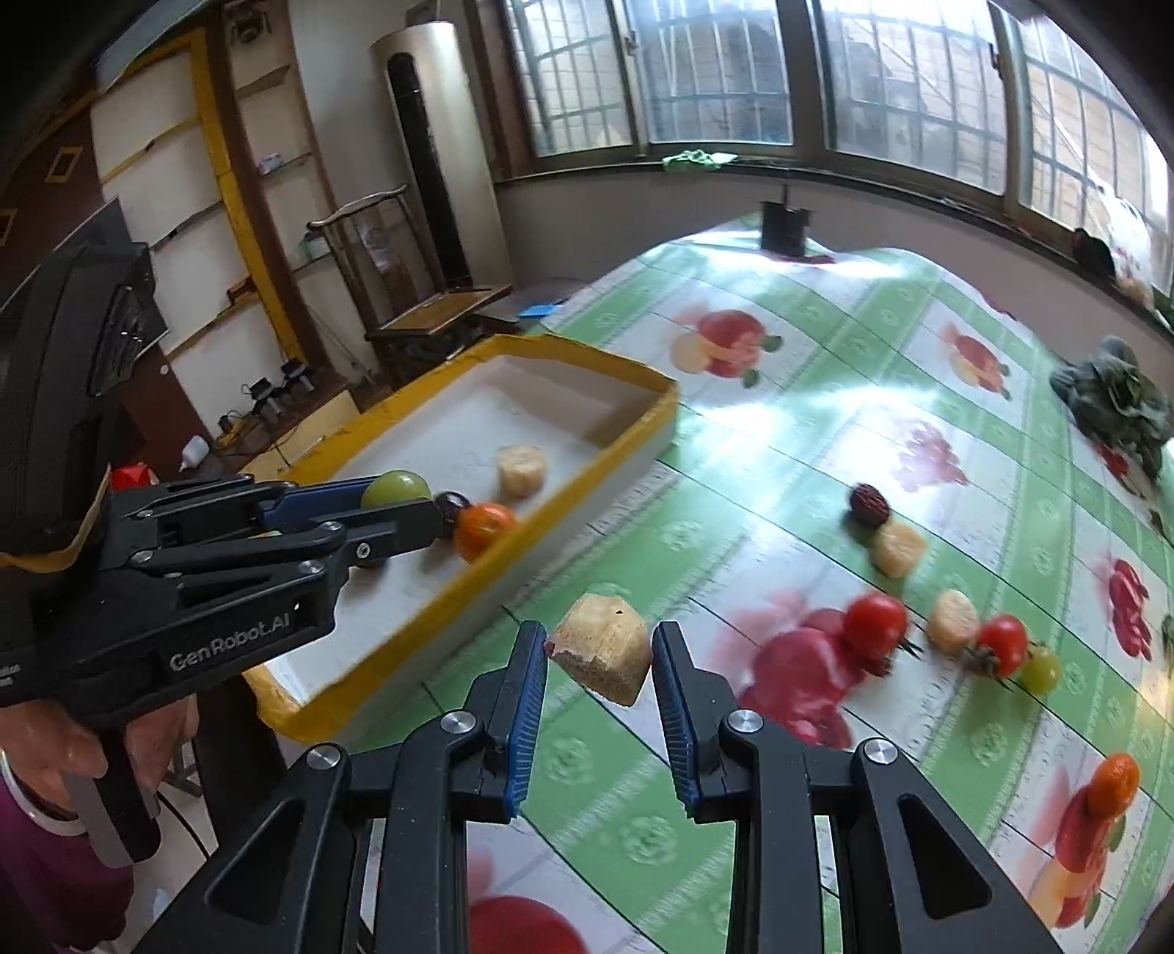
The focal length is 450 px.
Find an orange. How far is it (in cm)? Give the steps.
Pixel: (483, 521)
Opposite edges: (454, 546), (503, 505)
Size in pixels = √((503 − 454)² + (546 − 505)²) = 64 px
Physical size ≈ 3.4 cm
Distance = focal length × physical size / size in pixels = 450 × 3.4 / 64 = 23.9 cm
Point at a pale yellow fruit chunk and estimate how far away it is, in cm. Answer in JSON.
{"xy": [899, 544], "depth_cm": 19.1}
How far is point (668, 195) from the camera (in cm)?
121.0
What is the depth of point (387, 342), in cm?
143.8
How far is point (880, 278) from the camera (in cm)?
35.6
